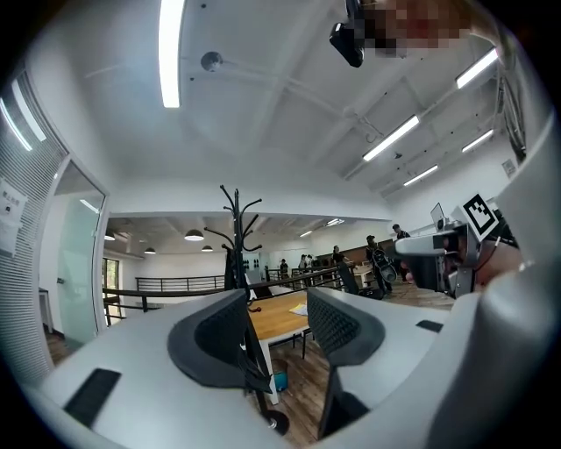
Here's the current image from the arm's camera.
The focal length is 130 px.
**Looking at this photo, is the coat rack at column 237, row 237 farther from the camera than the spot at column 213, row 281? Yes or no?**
no

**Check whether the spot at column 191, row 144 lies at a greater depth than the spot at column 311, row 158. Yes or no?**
no

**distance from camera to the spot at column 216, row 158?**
2.25m

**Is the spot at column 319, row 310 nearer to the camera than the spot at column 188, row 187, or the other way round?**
the spot at column 319, row 310

